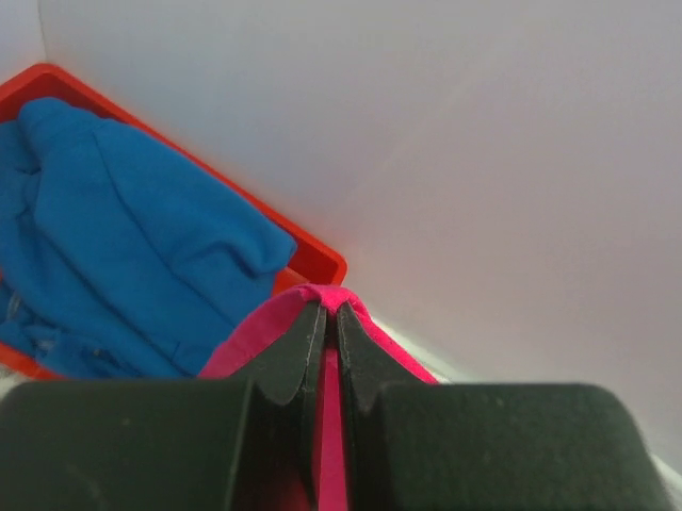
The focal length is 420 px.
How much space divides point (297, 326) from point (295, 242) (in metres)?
0.421

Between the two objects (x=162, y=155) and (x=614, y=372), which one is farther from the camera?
(x=614, y=372)

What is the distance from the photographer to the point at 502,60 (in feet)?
1.021

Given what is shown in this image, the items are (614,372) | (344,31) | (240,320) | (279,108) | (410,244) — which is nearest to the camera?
(344,31)

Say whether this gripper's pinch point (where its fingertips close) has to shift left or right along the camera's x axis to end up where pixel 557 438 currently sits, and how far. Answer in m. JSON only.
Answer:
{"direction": "right", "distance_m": 0.018}

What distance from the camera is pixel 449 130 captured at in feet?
1.217

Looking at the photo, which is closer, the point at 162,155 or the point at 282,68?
the point at 282,68

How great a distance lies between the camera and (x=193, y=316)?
43.1 cm

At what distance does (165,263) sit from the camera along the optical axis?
44.5cm

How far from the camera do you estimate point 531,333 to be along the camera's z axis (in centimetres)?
54.3

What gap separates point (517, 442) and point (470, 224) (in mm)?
437

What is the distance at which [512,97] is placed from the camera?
0.329m

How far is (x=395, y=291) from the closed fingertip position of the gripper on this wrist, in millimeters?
443

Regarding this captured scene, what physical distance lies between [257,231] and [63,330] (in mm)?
221

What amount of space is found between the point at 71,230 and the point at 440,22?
14.96 inches

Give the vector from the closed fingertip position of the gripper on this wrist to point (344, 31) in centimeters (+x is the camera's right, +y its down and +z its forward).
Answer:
(1.1, -20.3, 18.7)

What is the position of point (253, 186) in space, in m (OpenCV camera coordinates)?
(-0.100, -0.091, 0.526)

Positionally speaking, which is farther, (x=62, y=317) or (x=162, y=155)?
(x=162, y=155)

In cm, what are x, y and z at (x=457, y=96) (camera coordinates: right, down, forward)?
(10.4, -13.5, 34.5)

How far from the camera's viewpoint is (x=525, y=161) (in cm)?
36.6

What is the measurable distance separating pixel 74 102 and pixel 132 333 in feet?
0.955

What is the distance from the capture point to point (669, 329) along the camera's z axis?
451mm

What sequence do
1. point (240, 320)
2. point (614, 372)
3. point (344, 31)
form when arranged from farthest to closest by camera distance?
point (614, 372)
point (240, 320)
point (344, 31)

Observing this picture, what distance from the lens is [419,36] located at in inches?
12.60

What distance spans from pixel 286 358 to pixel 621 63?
0.326 metres

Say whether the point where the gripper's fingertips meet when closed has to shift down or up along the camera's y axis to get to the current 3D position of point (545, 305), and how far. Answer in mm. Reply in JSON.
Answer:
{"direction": "down", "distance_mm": 36}

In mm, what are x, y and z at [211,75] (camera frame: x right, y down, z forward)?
(-122, -185, 417)
